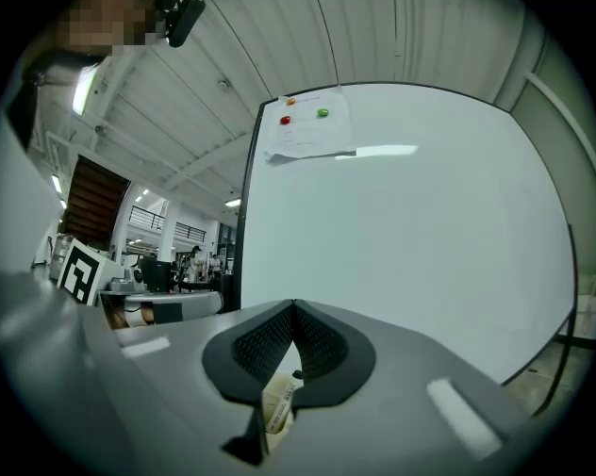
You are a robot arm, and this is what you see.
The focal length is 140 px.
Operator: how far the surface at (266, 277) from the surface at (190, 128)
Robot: about 89.4 inches
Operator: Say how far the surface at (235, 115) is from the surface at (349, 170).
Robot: about 73.9 inches
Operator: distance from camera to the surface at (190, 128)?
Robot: about 51.0 inches
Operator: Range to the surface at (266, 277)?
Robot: about 9.3 inches
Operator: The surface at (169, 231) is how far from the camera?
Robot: about 88.9 inches
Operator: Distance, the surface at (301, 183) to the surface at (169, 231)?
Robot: about 128.0 inches
